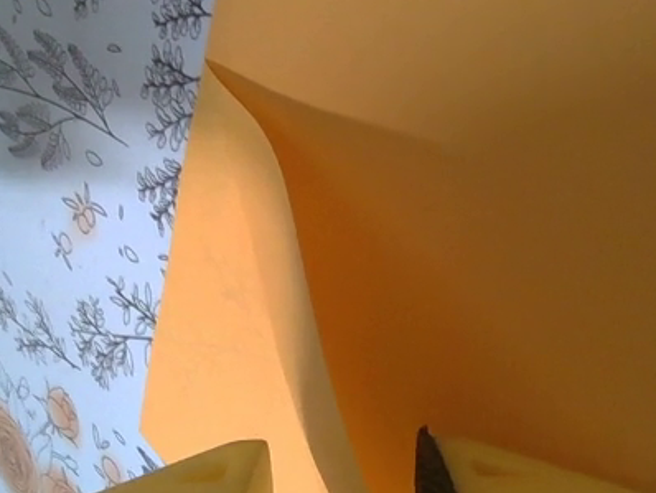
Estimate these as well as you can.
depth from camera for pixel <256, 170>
11.2 cm
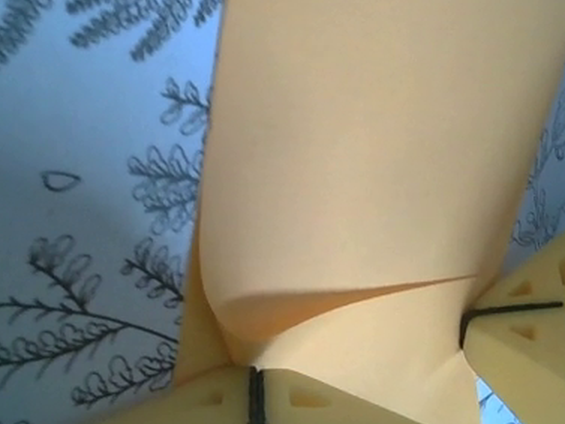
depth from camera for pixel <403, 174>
10.8 cm
